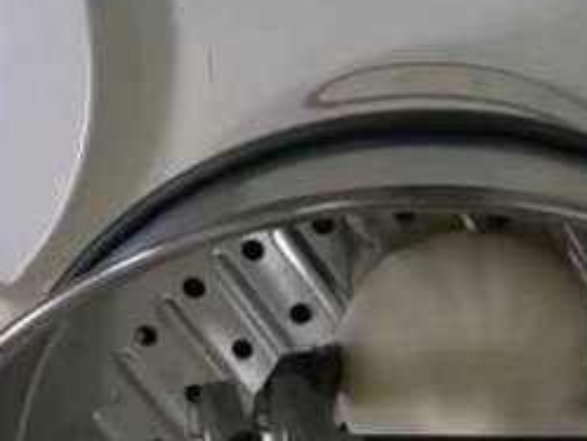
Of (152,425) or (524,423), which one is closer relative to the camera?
(524,423)

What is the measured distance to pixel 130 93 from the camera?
1.247ft

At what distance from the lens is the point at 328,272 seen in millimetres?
239

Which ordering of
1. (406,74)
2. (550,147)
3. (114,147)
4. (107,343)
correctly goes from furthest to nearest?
(114,147), (406,74), (107,343), (550,147)

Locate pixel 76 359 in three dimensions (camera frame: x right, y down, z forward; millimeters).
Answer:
(-66, 43, 259)

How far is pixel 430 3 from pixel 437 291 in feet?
0.550

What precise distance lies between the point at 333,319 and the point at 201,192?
0.056 metres

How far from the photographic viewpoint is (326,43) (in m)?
0.358

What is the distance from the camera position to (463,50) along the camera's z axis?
0.348 m

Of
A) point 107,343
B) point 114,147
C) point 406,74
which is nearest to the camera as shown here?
point 107,343

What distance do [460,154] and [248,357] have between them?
0.349ft

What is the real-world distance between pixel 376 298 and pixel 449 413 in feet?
0.133

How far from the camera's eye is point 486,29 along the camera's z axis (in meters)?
0.344

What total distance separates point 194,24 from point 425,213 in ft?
0.561

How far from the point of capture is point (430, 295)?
0.748 ft

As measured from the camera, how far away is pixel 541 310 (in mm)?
220

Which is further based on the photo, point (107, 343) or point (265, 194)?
point (107, 343)

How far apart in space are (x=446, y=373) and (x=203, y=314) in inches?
3.12

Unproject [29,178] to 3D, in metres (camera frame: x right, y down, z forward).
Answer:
(-0.118, -0.020, 0.382)

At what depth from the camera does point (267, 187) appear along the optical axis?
0.210 m

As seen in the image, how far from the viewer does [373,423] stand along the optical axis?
22.8 cm

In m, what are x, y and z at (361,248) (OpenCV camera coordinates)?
(0.021, 0.008, 0.235)
